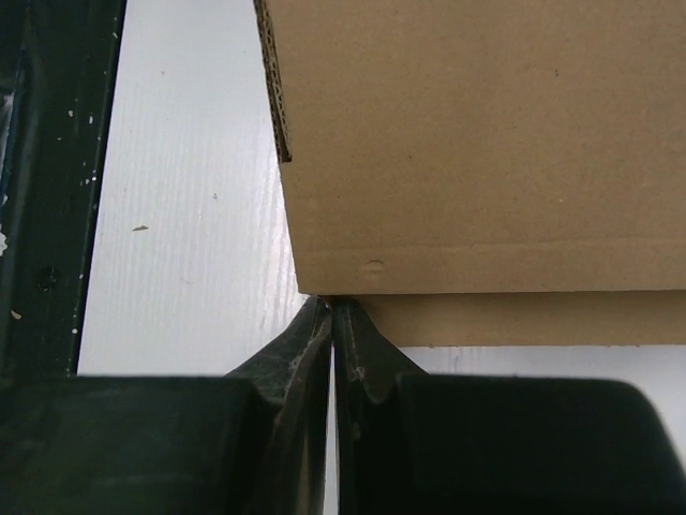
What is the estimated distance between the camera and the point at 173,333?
22.2 cm

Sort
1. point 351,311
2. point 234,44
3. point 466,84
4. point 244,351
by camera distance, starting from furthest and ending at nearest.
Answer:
1. point 234,44
2. point 244,351
3. point 351,311
4. point 466,84

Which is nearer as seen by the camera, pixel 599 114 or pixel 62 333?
pixel 599 114

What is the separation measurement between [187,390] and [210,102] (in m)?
0.233

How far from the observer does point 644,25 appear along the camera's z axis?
9.4cm

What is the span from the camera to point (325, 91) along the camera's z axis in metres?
0.103

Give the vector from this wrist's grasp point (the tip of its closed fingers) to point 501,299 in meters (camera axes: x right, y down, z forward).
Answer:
(0.063, -0.002, 0.008)

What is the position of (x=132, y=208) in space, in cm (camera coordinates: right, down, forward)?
(-11.7, -2.6, 23.5)

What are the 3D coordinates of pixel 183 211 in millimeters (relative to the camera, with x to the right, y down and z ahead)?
(-86, -23, 230)

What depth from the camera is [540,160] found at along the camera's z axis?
0.105 m

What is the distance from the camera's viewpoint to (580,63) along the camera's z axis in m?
0.097

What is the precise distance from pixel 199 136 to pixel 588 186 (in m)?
0.197

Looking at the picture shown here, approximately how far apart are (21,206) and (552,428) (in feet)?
0.977

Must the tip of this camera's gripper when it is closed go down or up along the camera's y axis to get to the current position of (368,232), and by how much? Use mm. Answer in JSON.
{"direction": "up", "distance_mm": 25}

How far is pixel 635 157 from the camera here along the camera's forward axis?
103 mm

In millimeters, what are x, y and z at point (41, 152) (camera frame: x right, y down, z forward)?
(-178, -60, 248)

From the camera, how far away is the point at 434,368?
20.0cm

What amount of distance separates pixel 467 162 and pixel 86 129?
235 millimetres

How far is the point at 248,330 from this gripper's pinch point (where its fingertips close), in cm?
8.3

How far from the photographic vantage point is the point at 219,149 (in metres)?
0.232

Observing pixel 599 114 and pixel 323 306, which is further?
pixel 323 306

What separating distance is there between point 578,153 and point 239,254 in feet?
0.541

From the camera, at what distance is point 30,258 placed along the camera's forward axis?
24.0 centimetres

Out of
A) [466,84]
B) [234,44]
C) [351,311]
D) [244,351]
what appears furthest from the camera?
[234,44]

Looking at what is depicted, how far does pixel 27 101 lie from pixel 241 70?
13.6 cm

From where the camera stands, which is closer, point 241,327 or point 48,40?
point 241,327

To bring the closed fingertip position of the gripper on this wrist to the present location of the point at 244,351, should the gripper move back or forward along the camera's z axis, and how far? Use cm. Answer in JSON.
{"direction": "forward", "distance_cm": 6.6}
